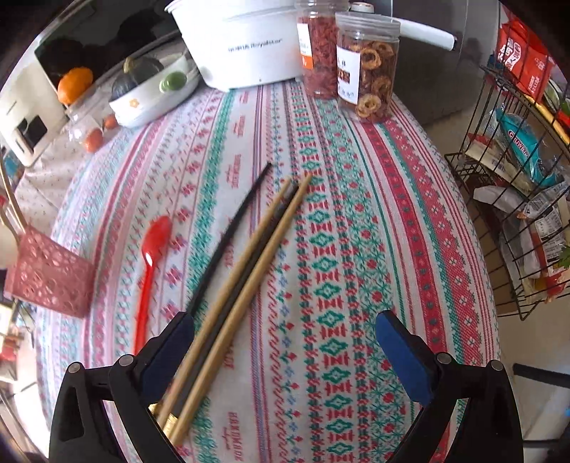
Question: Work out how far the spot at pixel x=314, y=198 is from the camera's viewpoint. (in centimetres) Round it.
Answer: 16

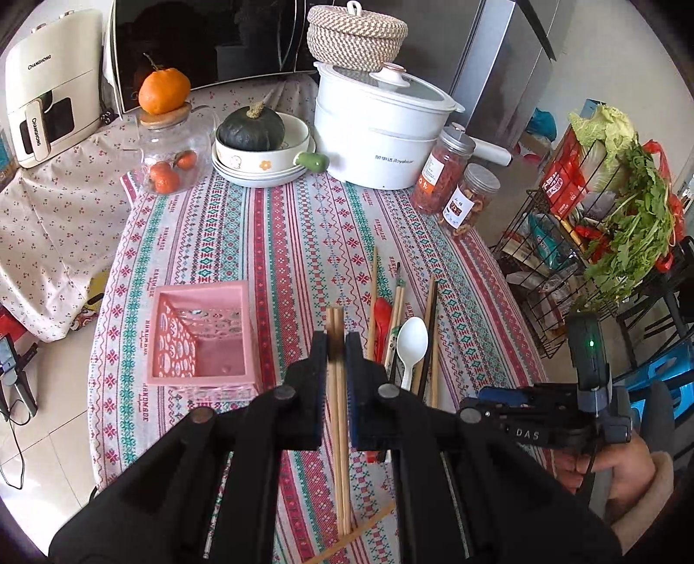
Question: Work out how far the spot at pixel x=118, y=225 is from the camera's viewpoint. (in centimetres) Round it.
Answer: 44

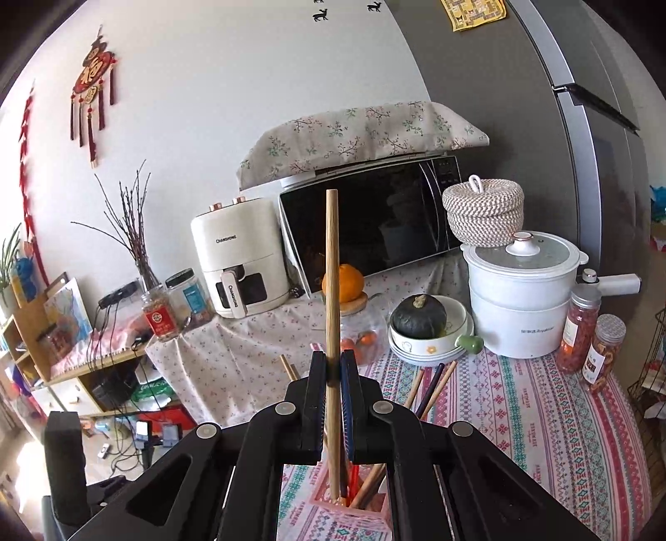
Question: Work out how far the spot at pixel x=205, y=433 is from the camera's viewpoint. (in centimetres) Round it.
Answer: 6

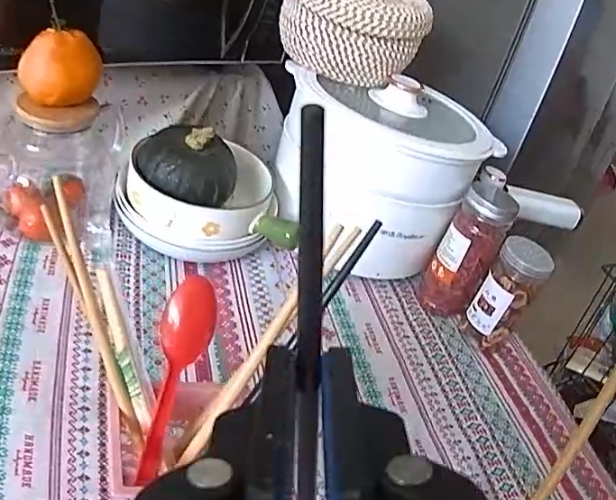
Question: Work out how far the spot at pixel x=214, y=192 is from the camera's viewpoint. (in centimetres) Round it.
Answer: 52

